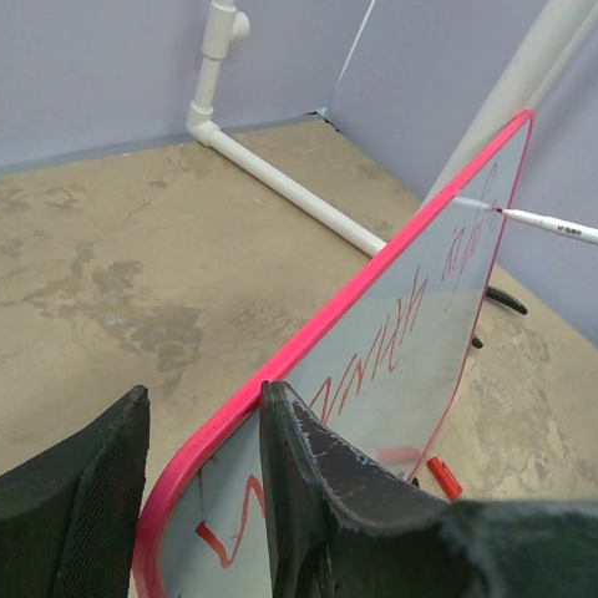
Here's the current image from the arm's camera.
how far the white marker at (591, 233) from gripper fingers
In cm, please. around 33.6 centimeters
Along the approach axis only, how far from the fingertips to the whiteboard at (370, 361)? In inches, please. around 2.4 inches
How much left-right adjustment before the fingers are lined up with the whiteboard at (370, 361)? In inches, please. right: 2.6 inches
